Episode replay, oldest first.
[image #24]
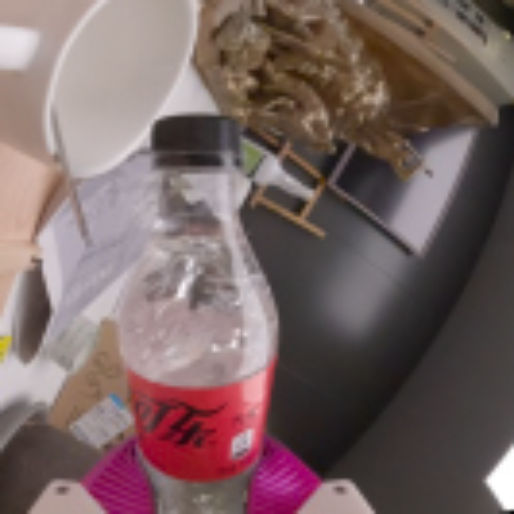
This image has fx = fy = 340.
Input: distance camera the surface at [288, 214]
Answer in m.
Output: around 2.26 metres
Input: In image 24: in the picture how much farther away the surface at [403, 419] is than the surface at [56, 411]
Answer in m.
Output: around 1.69 metres
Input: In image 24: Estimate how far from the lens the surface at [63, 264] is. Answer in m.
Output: around 0.29 metres
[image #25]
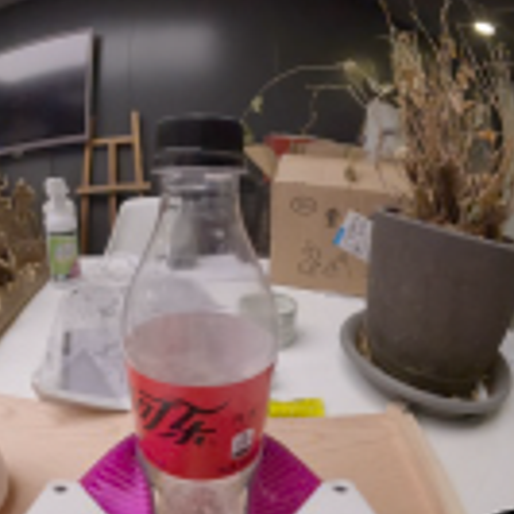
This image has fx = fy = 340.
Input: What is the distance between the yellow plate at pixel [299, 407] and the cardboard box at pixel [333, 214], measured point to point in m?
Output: around 0.41 metres
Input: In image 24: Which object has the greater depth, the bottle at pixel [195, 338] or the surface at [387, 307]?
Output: the surface at [387, 307]
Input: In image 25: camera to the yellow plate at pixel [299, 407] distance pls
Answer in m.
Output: around 0.32 metres
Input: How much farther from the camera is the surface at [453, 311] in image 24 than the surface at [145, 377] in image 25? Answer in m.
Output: 2.37 metres
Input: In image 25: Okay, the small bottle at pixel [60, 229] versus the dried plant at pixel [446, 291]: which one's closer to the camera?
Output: the dried plant
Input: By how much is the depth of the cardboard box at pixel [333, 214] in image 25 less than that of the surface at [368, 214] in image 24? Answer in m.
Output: 1.63 metres
